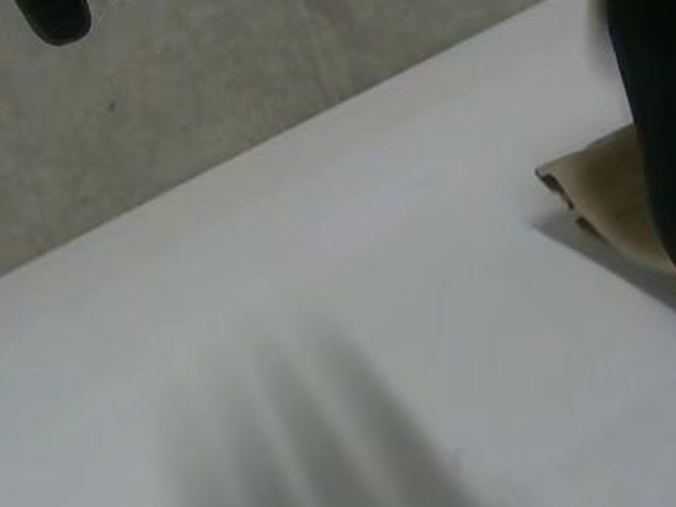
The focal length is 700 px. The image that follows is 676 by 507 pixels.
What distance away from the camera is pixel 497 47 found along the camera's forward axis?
712 mm

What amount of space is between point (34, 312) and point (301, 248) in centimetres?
23.7

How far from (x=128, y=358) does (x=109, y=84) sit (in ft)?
0.980

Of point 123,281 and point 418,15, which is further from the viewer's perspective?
point 418,15

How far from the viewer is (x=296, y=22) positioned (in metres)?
0.695

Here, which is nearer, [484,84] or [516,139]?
[516,139]

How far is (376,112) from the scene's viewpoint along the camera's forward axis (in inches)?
26.89

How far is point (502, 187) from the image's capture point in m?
0.497

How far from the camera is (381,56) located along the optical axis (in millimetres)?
736

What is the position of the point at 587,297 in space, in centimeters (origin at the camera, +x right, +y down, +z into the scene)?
(13.3, 2.3, 37.6)

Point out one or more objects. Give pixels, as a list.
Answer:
- shorts (607, 193)

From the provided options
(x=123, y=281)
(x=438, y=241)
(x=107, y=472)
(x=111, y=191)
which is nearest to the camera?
(x=107, y=472)

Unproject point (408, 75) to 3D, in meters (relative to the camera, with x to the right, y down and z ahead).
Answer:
(0.075, -0.190, 0.735)

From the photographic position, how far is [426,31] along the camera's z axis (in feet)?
2.443

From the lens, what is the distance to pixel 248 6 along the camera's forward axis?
0.674 m

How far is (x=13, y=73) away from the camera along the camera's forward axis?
62.5 cm

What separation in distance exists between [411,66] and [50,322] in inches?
17.55

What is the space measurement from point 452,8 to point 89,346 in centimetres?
51.1
